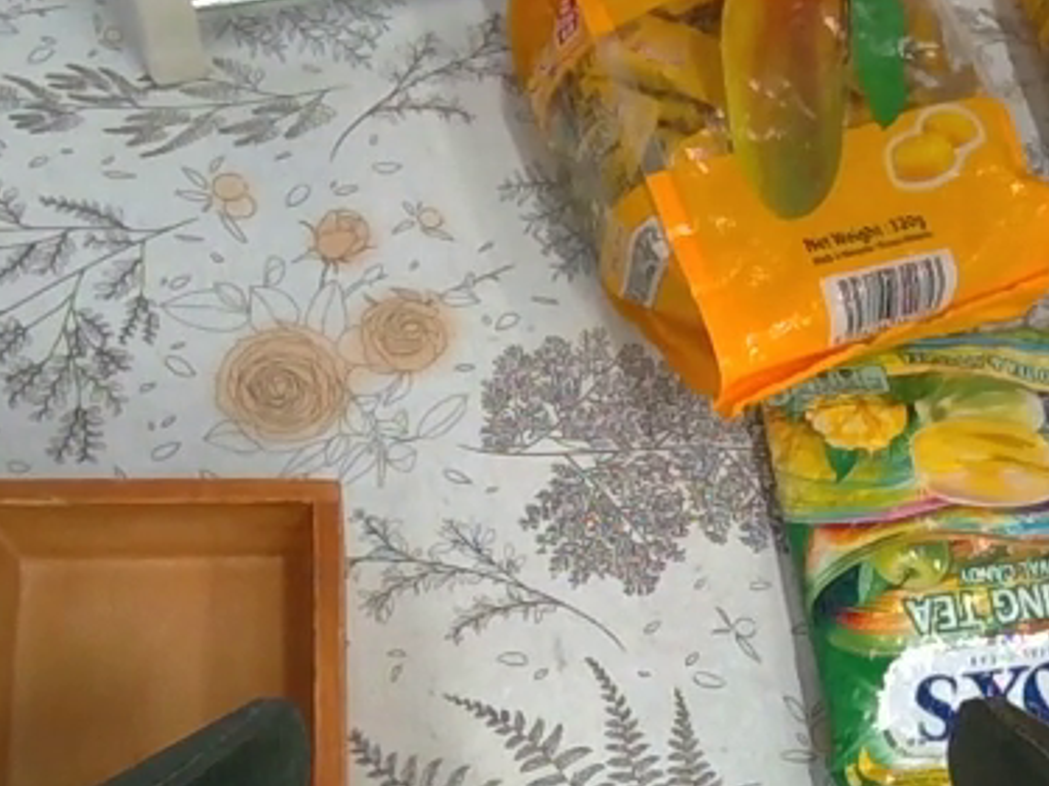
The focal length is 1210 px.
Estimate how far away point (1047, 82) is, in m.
0.471
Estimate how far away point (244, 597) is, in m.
0.339
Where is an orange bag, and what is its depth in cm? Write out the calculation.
Pixel: (807, 188)
Edge pixels: (579, 202), (964, 43)
Size in the image = sqrt((964 - 579)**2 + (202 - 43)**2) = 417 px
Actual size ~ 13.3 cm
Distance = focal length * actual size / size in the image = 1210 * 13.3 / 417 = 38.6 cm
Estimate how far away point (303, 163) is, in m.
0.390
